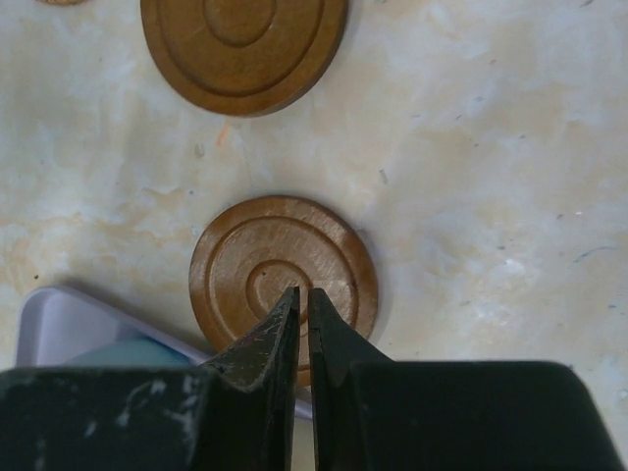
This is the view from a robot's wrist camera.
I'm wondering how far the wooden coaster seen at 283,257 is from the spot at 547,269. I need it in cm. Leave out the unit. 13.1
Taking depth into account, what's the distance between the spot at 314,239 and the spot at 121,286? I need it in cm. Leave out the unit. 14.1
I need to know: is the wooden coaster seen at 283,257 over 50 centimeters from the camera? no
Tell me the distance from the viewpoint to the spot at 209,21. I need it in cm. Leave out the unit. 19.4
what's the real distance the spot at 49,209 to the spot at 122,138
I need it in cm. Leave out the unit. 7.8
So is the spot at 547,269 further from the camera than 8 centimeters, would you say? yes
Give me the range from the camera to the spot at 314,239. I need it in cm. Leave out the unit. 20.1
